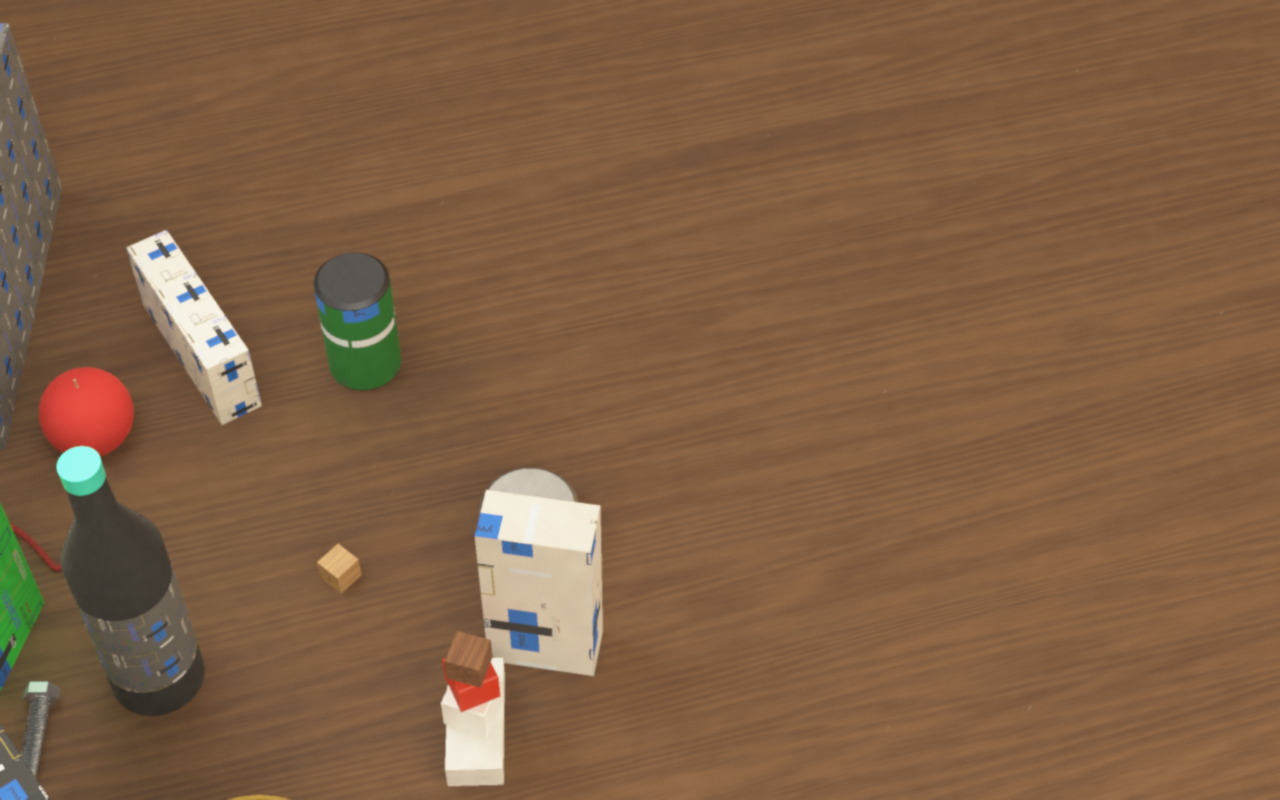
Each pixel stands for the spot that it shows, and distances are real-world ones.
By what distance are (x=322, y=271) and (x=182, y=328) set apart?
0.134 metres

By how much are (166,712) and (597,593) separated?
365 mm

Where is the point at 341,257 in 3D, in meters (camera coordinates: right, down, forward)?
(-0.261, -0.125, 1.771)

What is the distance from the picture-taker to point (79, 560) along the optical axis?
147.7cm

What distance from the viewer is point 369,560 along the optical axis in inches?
68.00

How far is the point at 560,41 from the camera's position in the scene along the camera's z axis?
2.111 meters

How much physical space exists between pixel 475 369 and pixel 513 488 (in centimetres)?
16.5

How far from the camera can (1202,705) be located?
1648 millimetres

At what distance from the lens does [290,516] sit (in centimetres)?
175.4

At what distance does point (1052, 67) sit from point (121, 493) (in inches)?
40.52

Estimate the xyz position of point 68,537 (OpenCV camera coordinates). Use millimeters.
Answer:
(-420, 101, 1486)

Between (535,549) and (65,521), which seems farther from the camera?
(65,521)

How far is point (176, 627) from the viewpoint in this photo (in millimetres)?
1570

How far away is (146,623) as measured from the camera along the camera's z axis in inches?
60.29

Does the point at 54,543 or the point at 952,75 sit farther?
the point at 952,75

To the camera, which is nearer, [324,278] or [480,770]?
[480,770]

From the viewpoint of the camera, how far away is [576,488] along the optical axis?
177.3 centimetres
